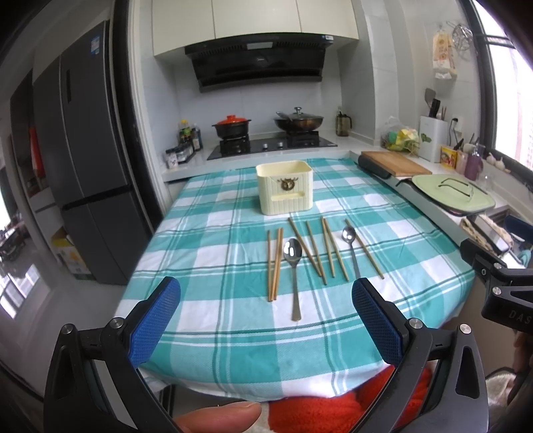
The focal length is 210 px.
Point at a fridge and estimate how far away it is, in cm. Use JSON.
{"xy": [95, 152], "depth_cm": 81.1}
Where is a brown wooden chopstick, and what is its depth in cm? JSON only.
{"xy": [346, 220], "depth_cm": 54.5}
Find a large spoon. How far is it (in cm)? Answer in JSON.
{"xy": [291, 248], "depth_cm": 46.6}
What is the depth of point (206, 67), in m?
1.013
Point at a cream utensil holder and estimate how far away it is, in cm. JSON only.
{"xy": [283, 184], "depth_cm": 56.4}
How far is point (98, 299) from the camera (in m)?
1.195
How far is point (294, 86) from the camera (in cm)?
128.4
